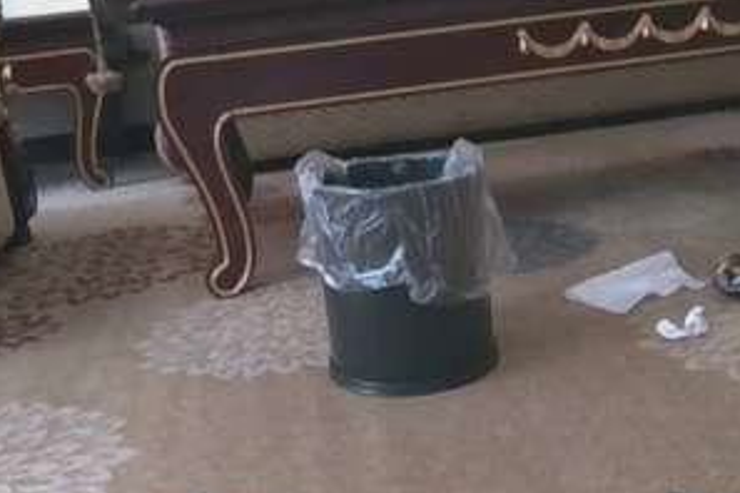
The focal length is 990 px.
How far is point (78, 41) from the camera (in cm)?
275.0
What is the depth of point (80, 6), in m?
3.477
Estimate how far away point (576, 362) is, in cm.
126.9
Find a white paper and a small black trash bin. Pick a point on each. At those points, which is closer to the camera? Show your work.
White paper: at (626, 287), depth ≈ 149.2 cm
Small black trash bin: at (404, 245), depth ≈ 116.7 cm
Comparison: 116.7 < 149.2
Closer: small black trash bin
